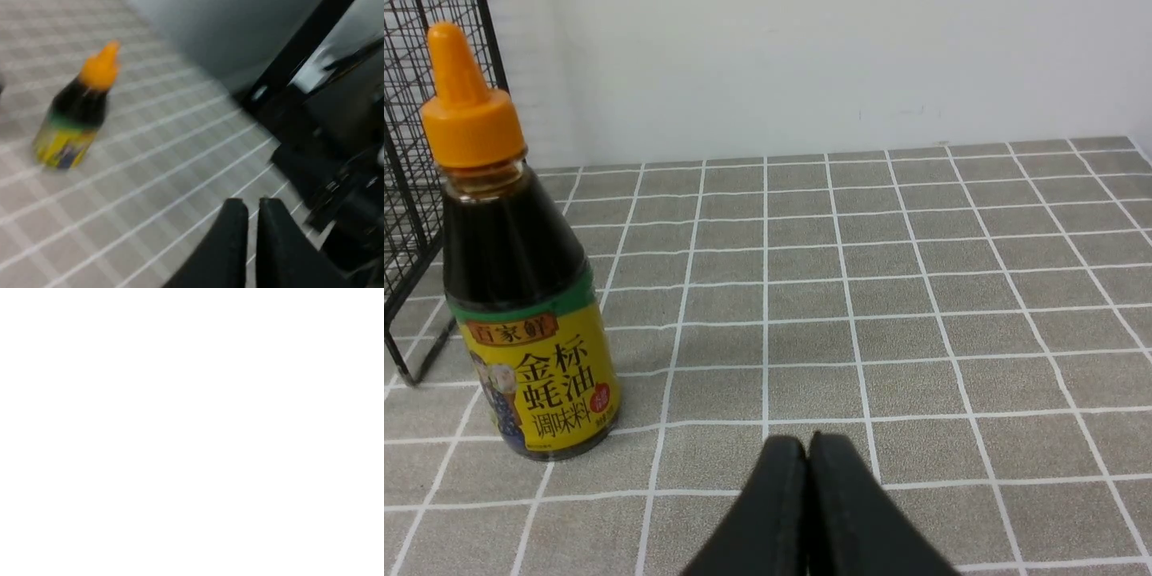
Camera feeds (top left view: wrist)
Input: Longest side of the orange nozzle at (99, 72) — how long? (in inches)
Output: Roughly 2.2 in.
